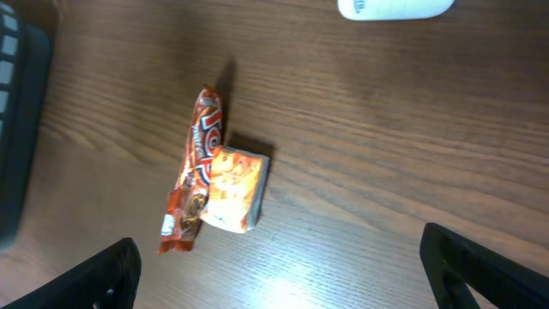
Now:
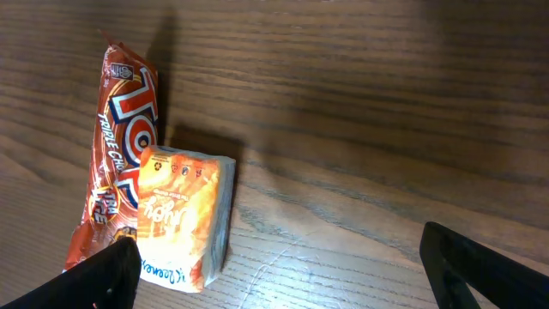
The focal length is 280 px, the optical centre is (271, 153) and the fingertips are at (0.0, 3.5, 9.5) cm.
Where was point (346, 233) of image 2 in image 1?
[333, 206]
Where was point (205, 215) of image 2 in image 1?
[251, 189]
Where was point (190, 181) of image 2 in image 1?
[243, 169]
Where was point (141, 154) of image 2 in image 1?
[213, 150]
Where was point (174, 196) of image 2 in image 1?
[234, 177]
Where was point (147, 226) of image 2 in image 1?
[216, 192]
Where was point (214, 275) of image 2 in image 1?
[252, 226]
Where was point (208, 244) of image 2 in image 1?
[251, 206]
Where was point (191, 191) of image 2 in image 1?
[244, 175]
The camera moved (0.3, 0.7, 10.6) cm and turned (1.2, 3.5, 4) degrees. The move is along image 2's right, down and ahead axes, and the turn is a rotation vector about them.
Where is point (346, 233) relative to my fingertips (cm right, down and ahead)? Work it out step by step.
Match in image 1: (333, 206)
Lens distortion: small
Without the rotation = (333, 206) rotated by (-1.2, -3.5, -4) degrees = (319, 208)
Disparity in x = 319 − 346 = -27 px
Pixels from centre = 319 − 271 = 48 px
Depth = (focal length × move right − pixels from centre × move ahead) ÷ disparity = (280 × 0.3 − 48 × 10.6) ÷ (-27) = (84 − 508.8) ÷ (-27) = -424.8 ÷ (-27) = 15.7 cm
Right of the camera = (x − centre x) × depth ÷ focal length = (346 − 271) × 15.7 ÷ 280 = 4.2 cm
Down from the camera = (y − centre y) × depth ÷ focal length = (233 − 153) × 15.7 ÷ 280 = 4.5 cm
From the fingertips = (right, down, depth) − fingertips = (4.2, 4.5, 15.7) − (0.0, 3.5, 9.5) = (4.2, 1.0, 6.2) cm
Would the fingertips close on that exact spot? no
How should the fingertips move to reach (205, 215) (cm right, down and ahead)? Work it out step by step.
Match in image 1: (251, 189)
Lens distortion: small
Without the rotation = (251, 189) rotated by (-1.2, -3.5, -4) degrees = (236, 197)
Disparity in x = 236 − 205 = 31 px
Pixels from centre = 236 − 271 = -35 px
Depth = (focal length × move right − pixels from centre × move ahead) ÷ disparity = (280 × 0.3 − (-35) × 10.6) ÷ 31 = (84 − (-371)) ÷ 31 = 455 ÷ 31 = 14.7 cm
Right of the camera = (x − centre x) × depth ÷ focal length = (205 − 271) × 14.7 ÷ 280 = -3.5 cm
Down from the camera = (y − centre y) × depth ÷ focal length = (215 − 153) × 14.7 ÷ 280 = 3.3 cm
From the fingertips = (right, down, depth) − fingertips = (-3.5, 3.3, 14.7) − (0.0, 3.5, 9.5) = (-3.5, -0.2, 5.2) cm
Would the fingertips close on that exact spot? no
